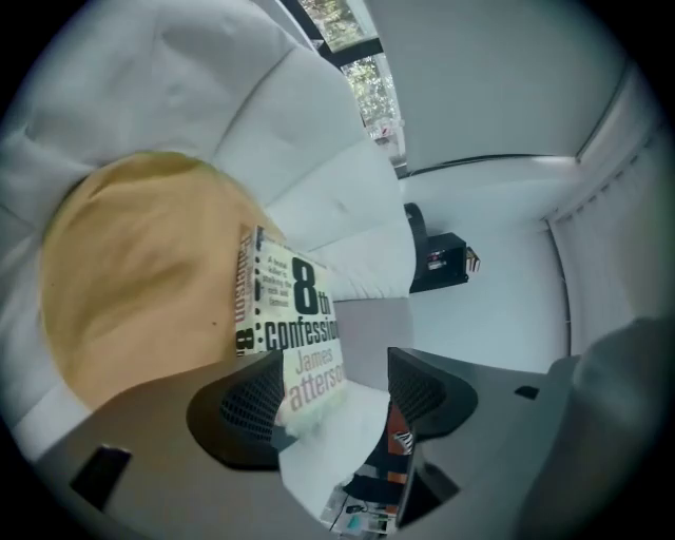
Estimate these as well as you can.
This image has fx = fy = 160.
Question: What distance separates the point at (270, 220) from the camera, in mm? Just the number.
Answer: 284

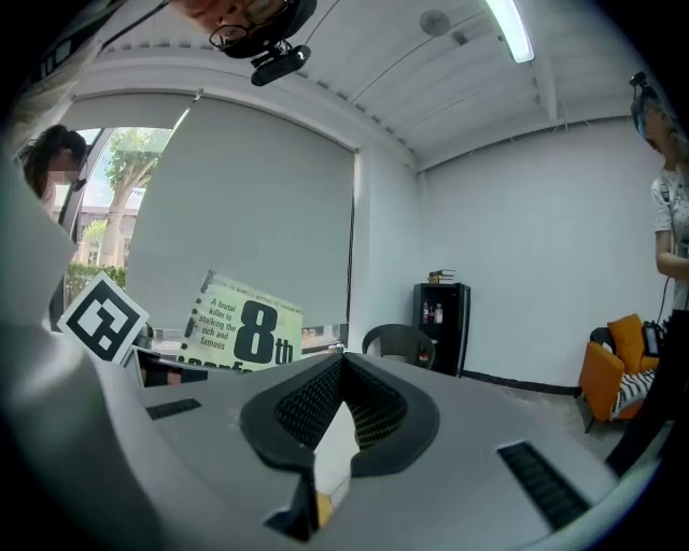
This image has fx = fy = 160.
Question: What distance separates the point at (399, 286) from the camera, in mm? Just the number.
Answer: 1727

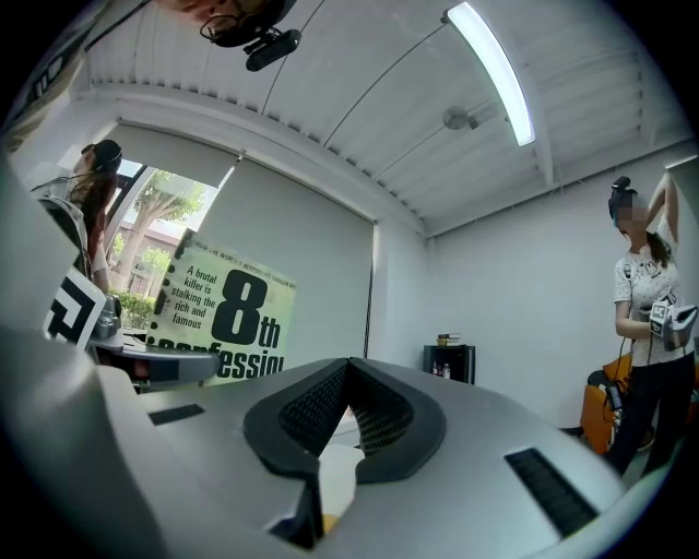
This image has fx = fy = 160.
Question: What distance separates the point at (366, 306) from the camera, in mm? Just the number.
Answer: 1869

